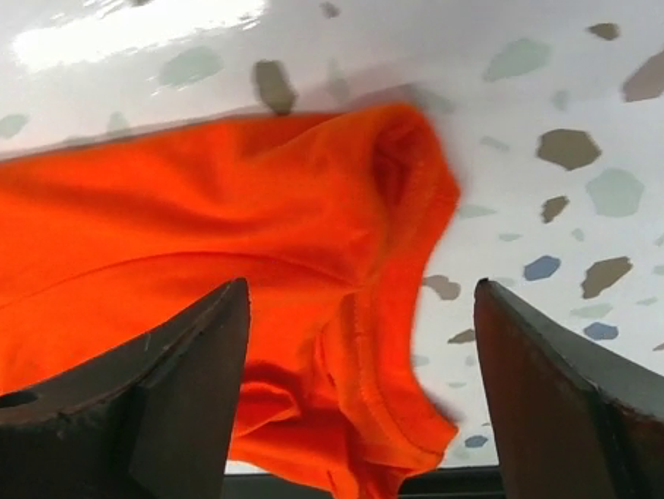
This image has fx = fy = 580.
(1) Is the surface at (x=242, y=293) farther from the camera than the surface at (x=66, y=75)?
Solution: Nope
(2) From where the camera sits, does the surface at (x=144, y=296) lie nearer than the surface at (x=340, y=202)?
Solution: Nope
(3) Judging from the image, how far is the surface at (x=631, y=205) from the surface at (x=144, y=296)? Reply in plain English.
Solution: Approximately 19.0 cm.
(4) Depth of the surface at (x=285, y=297) from the viewer? Reply in plain English.
Solution: About 23.3 cm from the camera.
(5) What's the distance to the surface at (x=631, y=205) from the camera position? Reply in plain English.
Solution: Its depth is about 19.9 cm.
